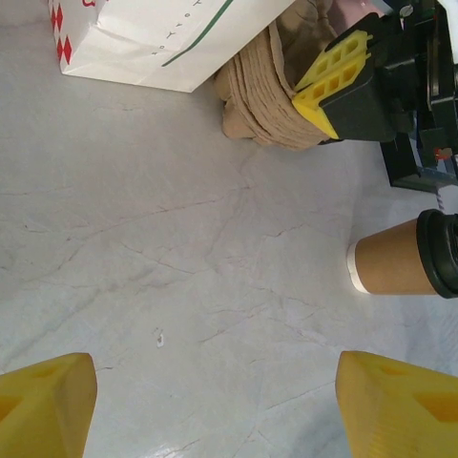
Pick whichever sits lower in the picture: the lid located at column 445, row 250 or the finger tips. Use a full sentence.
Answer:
In the picture, the finger tips appear lower than the lid located at column 445, row 250.
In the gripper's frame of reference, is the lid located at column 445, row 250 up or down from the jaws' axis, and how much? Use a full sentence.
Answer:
For the arm to point straight at the lid located at column 445, row 250, its up/down shift in gripper coordinates is 9.4 cm down.
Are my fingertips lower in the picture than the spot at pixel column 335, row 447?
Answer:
No.
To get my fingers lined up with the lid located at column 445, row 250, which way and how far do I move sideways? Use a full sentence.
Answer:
The off-center distance of the lid located at column 445, row 250 from the gripper centerline is 21.3 cm right.
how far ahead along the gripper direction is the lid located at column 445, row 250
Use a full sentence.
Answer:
Along the tool axis, the lid located at column 445, row 250 sits beyond the tool tip by 23.0 cm.
